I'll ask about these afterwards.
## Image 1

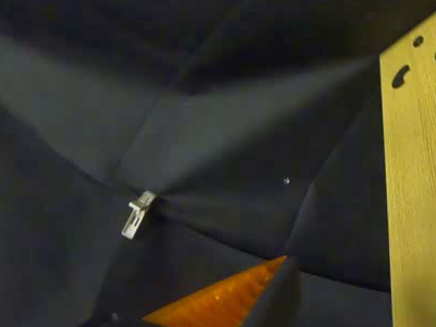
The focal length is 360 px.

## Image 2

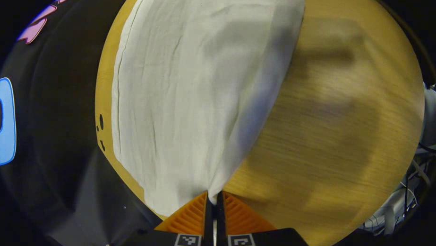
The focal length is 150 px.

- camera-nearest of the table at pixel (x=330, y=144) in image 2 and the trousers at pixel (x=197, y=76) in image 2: the table
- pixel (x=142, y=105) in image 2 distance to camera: 20 centimetres
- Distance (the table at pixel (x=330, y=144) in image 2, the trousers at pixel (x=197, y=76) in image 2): 12 centimetres
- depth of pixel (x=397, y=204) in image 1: 35 centimetres
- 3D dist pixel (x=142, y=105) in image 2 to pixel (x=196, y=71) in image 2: 11 centimetres
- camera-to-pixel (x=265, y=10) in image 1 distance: 48 centimetres
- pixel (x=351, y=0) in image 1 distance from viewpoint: 46 centimetres
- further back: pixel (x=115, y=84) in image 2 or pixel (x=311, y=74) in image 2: pixel (x=115, y=84) in image 2
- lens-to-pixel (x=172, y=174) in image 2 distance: 18 centimetres
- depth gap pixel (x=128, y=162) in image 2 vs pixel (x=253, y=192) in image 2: 16 centimetres
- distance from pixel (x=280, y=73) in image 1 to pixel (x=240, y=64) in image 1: 8 centimetres
